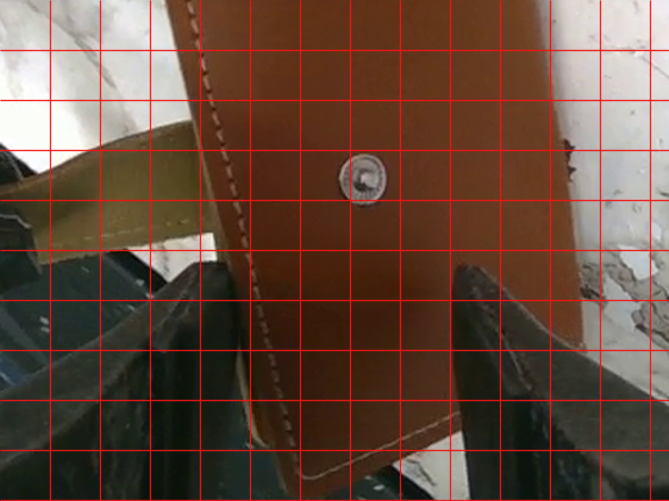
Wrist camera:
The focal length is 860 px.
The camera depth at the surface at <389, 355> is 15.9 centimetres.
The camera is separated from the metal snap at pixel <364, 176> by 15.2 centimetres.
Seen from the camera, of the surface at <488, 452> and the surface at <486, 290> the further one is the surface at <486, 290>.
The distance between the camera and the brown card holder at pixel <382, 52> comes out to 15.0 centimetres.
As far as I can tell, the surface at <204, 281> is 13.4 centimetres from the camera.
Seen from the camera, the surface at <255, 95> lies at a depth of 14.0 centimetres.
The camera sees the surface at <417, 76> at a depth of 15.4 centimetres.
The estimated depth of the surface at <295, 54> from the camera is 14.3 centimetres.
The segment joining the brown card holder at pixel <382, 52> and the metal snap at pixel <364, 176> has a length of 2.2 centimetres.
